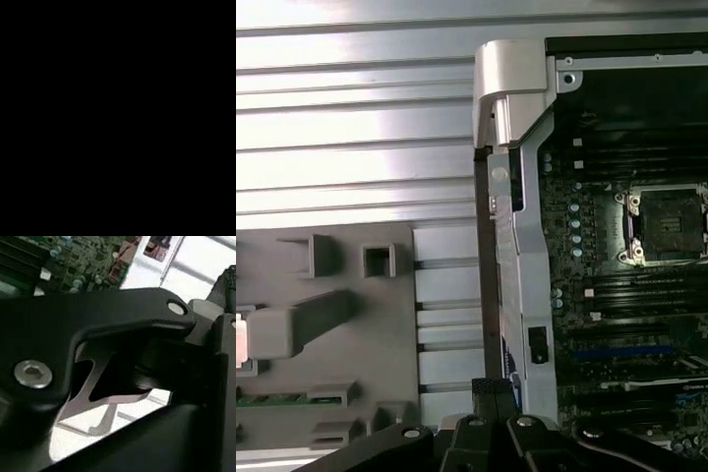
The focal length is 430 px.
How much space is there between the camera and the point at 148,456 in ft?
0.242

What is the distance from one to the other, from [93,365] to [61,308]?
1.5 centimetres

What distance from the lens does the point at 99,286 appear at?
1.268 ft

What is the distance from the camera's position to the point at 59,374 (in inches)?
3.15

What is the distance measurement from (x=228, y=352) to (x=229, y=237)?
0.283 meters

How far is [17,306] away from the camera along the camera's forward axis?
92 mm

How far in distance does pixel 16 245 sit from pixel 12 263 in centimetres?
1.8

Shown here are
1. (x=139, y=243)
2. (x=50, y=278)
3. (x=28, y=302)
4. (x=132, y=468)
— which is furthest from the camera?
(x=50, y=278)

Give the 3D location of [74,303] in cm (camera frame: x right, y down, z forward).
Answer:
(-1.0, -1.1, 9.9)

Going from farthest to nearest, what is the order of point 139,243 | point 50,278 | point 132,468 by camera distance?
point 50,278 → point 139,243 → point 132,468

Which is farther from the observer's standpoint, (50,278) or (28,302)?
(50,278)

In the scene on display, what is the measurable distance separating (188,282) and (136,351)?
0.292 meters

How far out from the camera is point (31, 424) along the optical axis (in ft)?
0.248

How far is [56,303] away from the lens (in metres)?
0.097

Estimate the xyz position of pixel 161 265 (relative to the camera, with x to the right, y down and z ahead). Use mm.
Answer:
(21, -42, 200)

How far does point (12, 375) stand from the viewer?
76mm

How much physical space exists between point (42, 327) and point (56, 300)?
0.45 inches

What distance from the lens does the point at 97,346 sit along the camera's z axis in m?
0.097

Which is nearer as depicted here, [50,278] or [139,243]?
[139,243]

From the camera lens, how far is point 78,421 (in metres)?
0.274

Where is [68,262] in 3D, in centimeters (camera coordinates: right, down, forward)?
(-4.1, -7.9, 37.6)

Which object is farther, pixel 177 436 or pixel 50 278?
pixel 50 278
